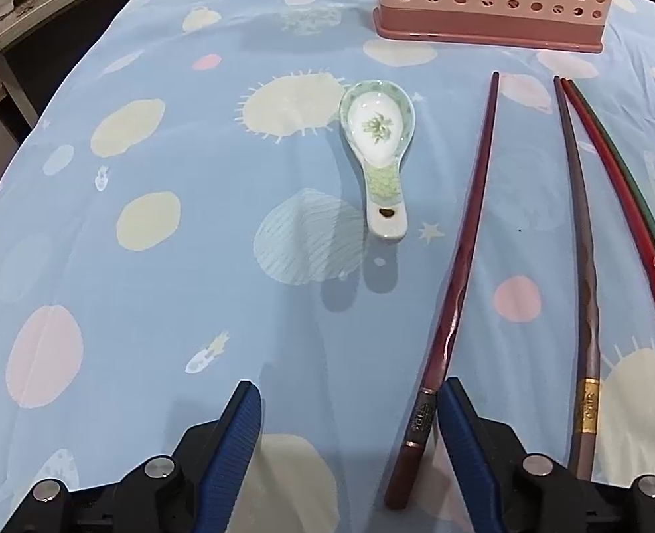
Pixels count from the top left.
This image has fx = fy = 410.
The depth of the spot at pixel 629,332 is 0.130 metres.
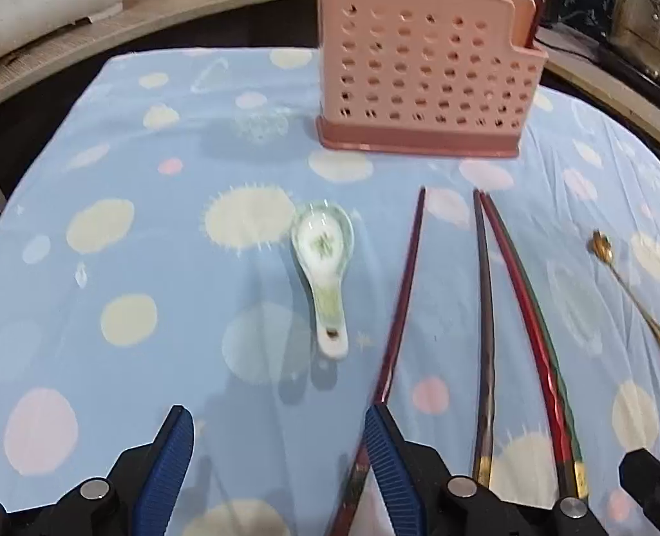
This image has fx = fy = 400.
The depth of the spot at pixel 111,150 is 0.297 metres.
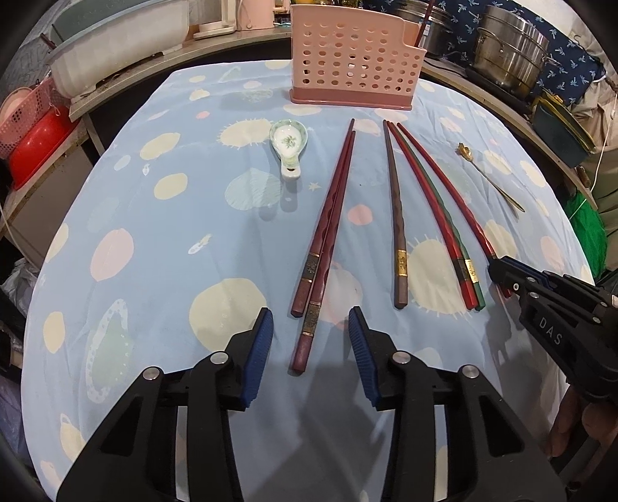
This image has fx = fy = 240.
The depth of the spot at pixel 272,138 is 0.211 metres.
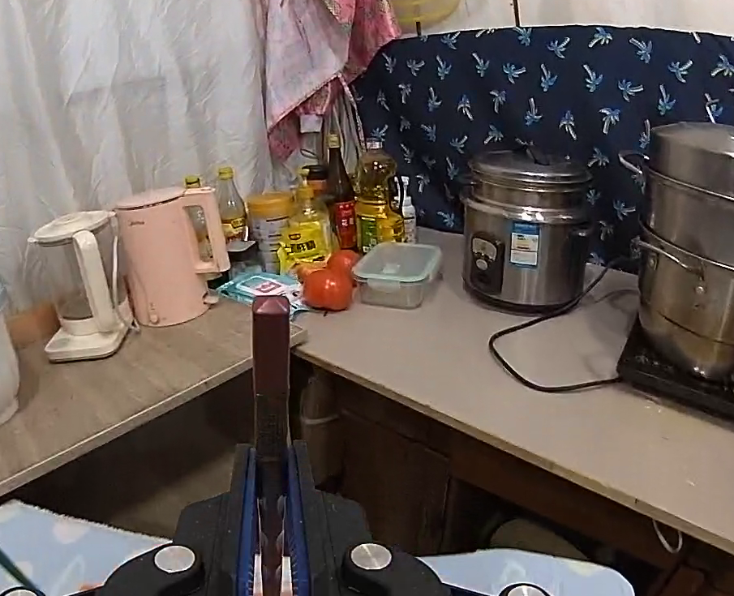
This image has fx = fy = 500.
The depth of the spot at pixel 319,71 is 1.162 metres.
